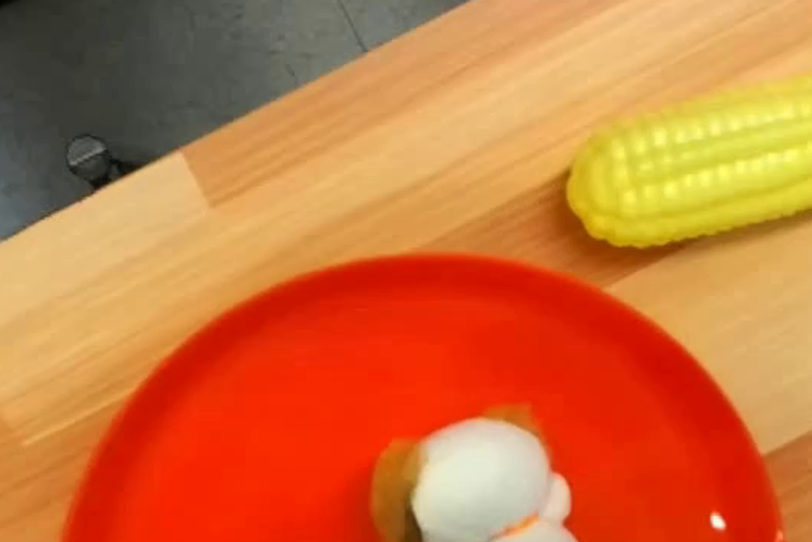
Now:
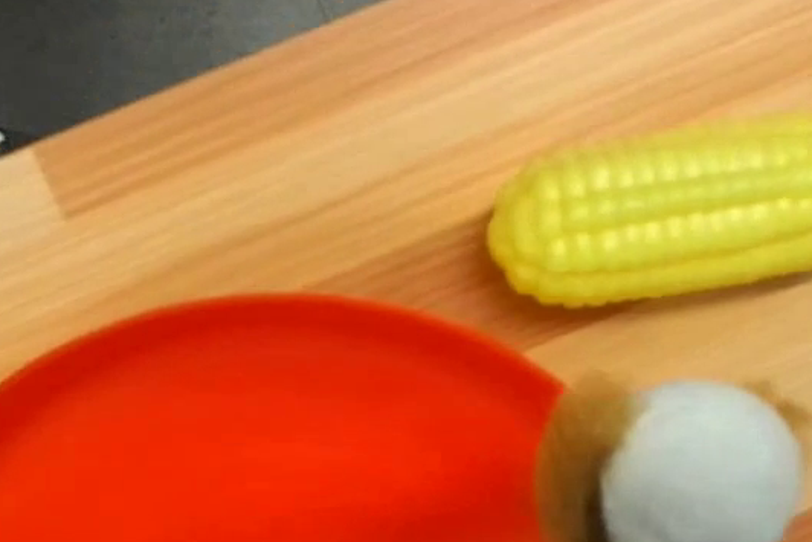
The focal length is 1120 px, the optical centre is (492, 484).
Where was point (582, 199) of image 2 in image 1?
[645, 156]
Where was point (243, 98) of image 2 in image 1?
[353, 95]
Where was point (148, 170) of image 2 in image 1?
[279, 161]
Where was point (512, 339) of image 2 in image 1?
[593, 278]
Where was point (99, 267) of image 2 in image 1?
[243, 247]
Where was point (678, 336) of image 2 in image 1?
[729, 268]
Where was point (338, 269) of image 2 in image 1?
[439, 233]
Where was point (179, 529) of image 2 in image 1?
[322, 462]
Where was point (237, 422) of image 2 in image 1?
[366, 367]
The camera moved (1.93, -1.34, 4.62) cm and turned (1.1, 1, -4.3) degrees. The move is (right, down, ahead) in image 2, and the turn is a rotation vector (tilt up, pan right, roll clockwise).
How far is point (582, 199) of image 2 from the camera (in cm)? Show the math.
Match in image 1: (645, 156)
Lens distortion: small
With the camera's turn undone = (645, 156) rotated by (-1.1, -1, 4.3) degrees = (648, 191)
Disparity in x = 648 - 582 = 66 px
Pixels from centre = 648 - 492 = 156 px
Depth = (focal length × move right - pixels from centre × move ahead) / disparity = (1120 × 1.93 - 156 × 4.62) / 66 = (2161.6 - 720.72) / 66 = 1440.88 / 66 = 21.8 cm
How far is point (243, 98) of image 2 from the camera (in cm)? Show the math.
Match in image 1: (353, 95)
Lens distortion: small
With the camera's turn undone = (353, 95) rotated by (-1.1, -1, 4.3) degrees = (363, 108)
Disparity in x = 363 - 243 = 120 px
Pixels from centre = 363 - 492 = -129 px
Depth = (focal length × move right - pixels from centre × move ahead) / disparity = (1120 × 1.93 - (-129) × 4.62) / 120 = (2161.6 - (-595.98)) / 120 = 2757.58 / 120 = 23.0 cm
